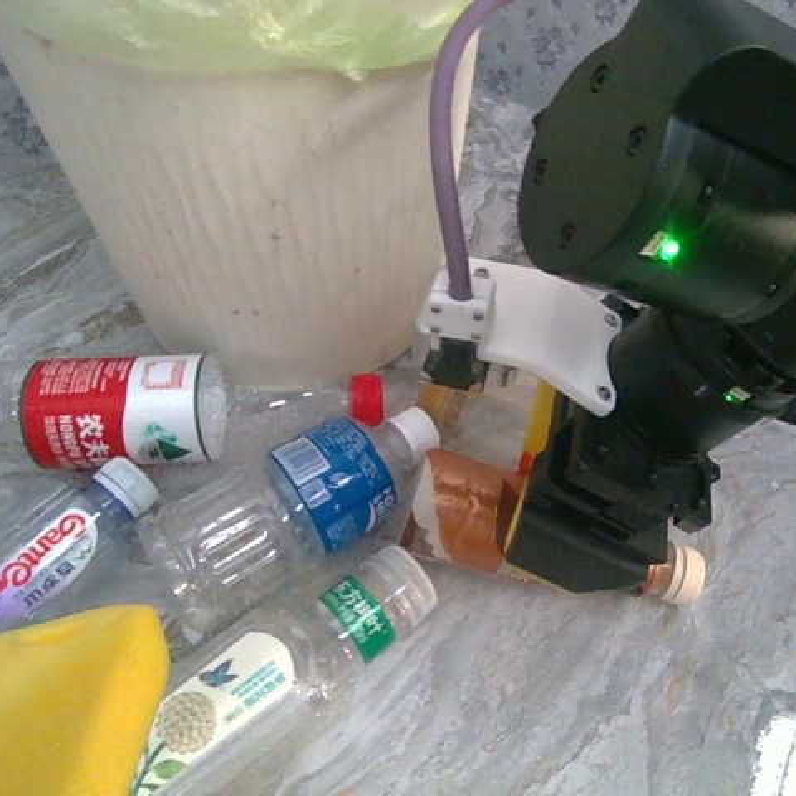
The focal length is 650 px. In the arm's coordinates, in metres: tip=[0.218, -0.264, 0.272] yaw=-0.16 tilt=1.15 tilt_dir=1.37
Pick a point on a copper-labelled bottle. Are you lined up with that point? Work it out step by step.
Copper-labelled bottle: pixel (463, 514)
Spot straight below the gripper: below the image
Gap right in the image ≈ 0.003 m
Gap up in the image ≈ 0.132 m
Image right, in the arm's axes = (cos(yaw), sin(yaw)) = (cos(-0.16), sin(-0.16)) = (0.987, -0.159)
Image up, in the arm's axes = (-sin(yaw), cos(yaw)) = (0.159, 0.987)
Move = gap right × image right + gap up × image up = 0.003 × (0.987, -0.159) + 0.132 × (0.159, 0.987) = (0.024, 0.130) m
New position = tip + move = (0.218, -0.264) + (0.024, 0.130) = (0.242, -0.134) m
Length of the move = √(0.024² + 0.130²) = 0.132 m
Lined up (within 0.02 m)? 0.132 ≥ 0.02, so no
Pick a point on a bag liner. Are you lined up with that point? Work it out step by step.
Bag liner: pixel (256, 43)
Spot straight below the gripper: below the image
Gap right in the image ≈ -0.084 m
Gap up in the image ≈ 0.217 m
Image right, in the arm's axes = (cos(yaw), sin(yaw)) = (cos(-0.16), sin(-0.16)) = (0.987, -0.159)
Image up, in the arm's axes = (-sin(yaw), cos(yaw)) = (0.159, 0.987)
Move = gap right × image right + gap up × image up = -0.084 × (0.987, -0.159) + 0.217 × (0.159, 0.987) = (-0.048, 0.228) m
New position = tip + move = (0.218, -0.264) + (-0.048, 0.228) = (0.170, -0.036) m
Length of the move = √((-0.048)² + 0.228²) = 0.233 m
Lined up (within 0.02 m)? 0.233 ≥ 0.02, so no
